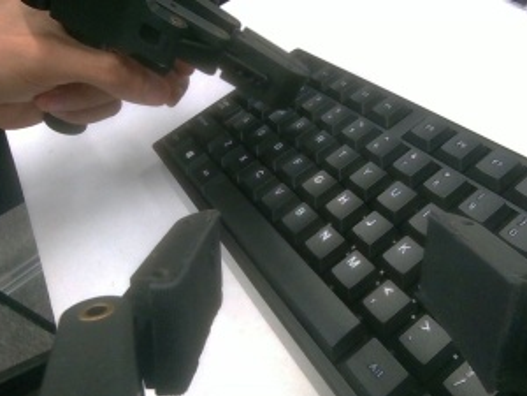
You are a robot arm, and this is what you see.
[request] Any idea how far the black keyboard seen at (325, 175) is from the space bar seen at (331, 322)?
[reply] Approximately 7.6 cm.
[request] Looking at the picture, what's the actual width of the space bar?
[reply] Something like 1.7 cm.
[request] Estimate the distance from the camera to the black keyboard.
[reply] Depth: 19.0 cm.
[request] How far is the space bar from where the picture was taken?
[reply] Maybe 14.5 cm.
